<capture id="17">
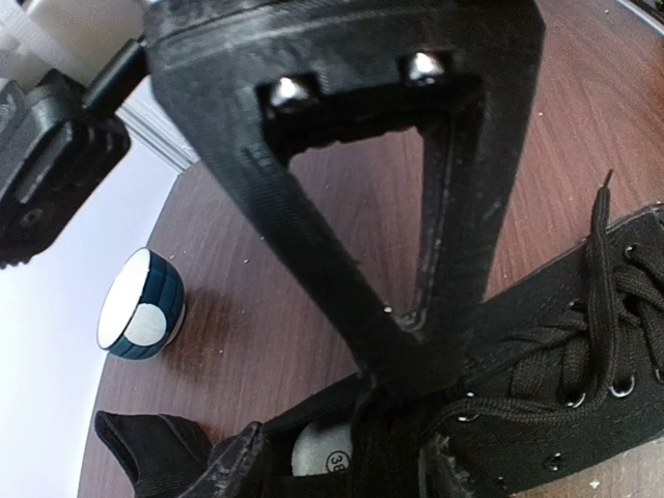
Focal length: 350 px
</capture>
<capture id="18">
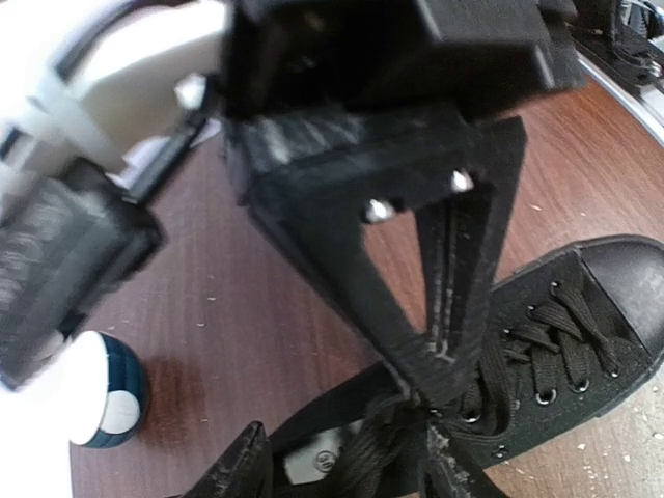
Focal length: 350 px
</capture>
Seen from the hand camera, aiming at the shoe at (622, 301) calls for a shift up.
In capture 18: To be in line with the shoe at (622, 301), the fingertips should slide 127 mm right.
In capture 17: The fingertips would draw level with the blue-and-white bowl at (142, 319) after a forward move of 157 mm.
